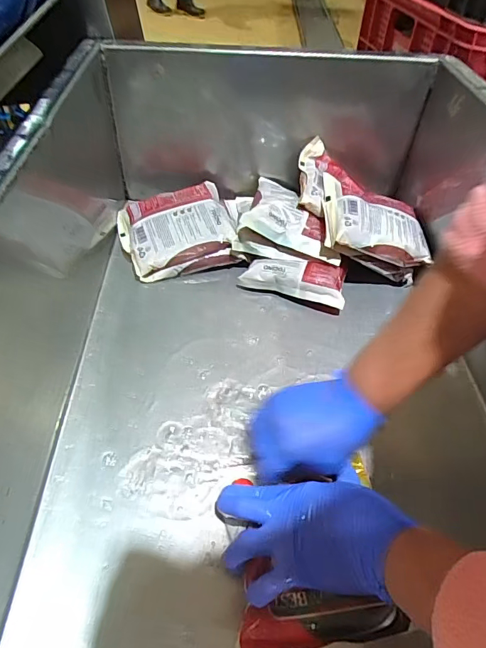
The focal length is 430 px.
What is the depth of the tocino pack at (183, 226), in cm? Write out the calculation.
Endpoints: (121, 247), (231, 219)
Actual span ~ 16.7 cm
Span in pixels = sqrt((231 - 121)**2 + (247 - 219)**2) = 114 px
Depth = focal length * actual span / span in pixels = 430 * 16.7 / 114 = 63.0 cm
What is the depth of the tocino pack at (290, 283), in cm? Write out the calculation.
Endpoints: (239, 276), (345, 304)
Actual span ~ 15.2 cm
Span in pixels = sqrt((345 - 239)**2 + (304 - 276)**2) = 110 px
Depth = focal length * actual span / span in pixels = 430 * 15.2 / 110 = 59.4 cm
